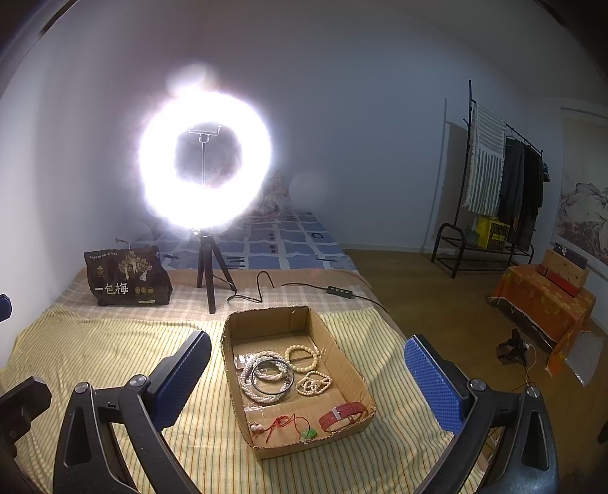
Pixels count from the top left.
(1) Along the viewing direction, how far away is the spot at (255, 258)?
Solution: approximately 0.846 metres
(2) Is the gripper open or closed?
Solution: The gripper is open.
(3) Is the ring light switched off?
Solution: No, it's on.
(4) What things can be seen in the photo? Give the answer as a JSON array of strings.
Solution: ["ring light on a tripod", "black bag with white writing", "cardboard box", "beaded loops", "red string", "red strap", "striped cloth", "bed with blue patterned bedding", "black cable with inline control", "clothes rack with hanging clothes", "yellow box", "table with orange cloth", "gripper fingers with blue pads"]
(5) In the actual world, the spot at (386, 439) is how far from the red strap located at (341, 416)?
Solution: approximately 0.096 metres
